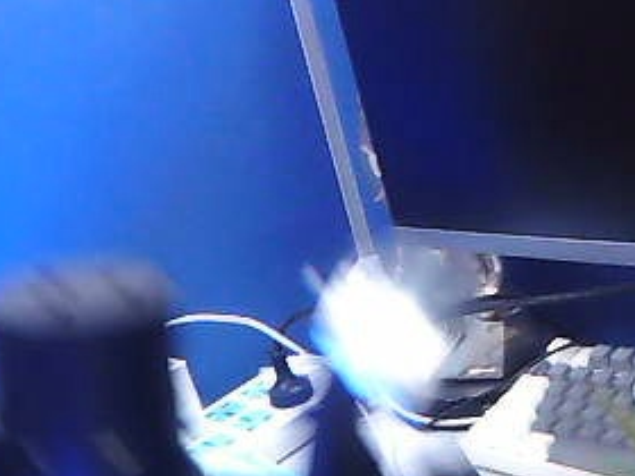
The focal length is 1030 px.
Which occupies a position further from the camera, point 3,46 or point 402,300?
point 3,46

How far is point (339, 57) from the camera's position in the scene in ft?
3.379

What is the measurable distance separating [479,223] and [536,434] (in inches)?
6.32

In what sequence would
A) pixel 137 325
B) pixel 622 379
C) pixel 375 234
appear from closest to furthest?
pixel 137 325
pixel 622 379
pixel 375 234

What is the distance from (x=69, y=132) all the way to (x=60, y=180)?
0.040 m

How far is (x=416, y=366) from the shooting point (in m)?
0.270

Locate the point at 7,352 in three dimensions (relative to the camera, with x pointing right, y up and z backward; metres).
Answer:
(-0.091, -0.034, -0.302)

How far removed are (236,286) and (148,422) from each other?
0.665 m

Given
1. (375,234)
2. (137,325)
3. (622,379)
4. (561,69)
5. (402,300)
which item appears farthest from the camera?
(375,234)

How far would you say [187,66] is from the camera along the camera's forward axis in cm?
92.5

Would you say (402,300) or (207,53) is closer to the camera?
(402,300)

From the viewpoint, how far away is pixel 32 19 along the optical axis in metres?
0.822

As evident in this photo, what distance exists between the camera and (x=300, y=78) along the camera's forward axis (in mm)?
1016

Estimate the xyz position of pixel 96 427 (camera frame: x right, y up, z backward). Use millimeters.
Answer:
(-66, -57, -305)

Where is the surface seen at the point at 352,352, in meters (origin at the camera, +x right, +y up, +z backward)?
(0.009, -0.030, -0.273)

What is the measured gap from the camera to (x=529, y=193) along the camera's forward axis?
0.670 meters

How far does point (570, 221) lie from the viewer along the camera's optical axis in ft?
2.155

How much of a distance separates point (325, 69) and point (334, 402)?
77.0cm

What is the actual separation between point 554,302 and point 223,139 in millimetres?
340

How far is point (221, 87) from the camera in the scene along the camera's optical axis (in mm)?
951

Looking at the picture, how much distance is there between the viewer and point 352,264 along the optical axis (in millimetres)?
1087

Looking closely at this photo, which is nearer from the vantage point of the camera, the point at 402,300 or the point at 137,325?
the point at 402,300

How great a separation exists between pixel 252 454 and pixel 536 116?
14.57 inches
